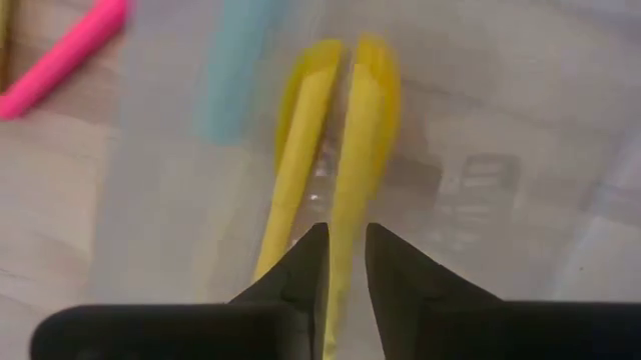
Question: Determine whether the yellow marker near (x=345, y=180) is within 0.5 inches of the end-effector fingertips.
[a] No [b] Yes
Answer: [a]

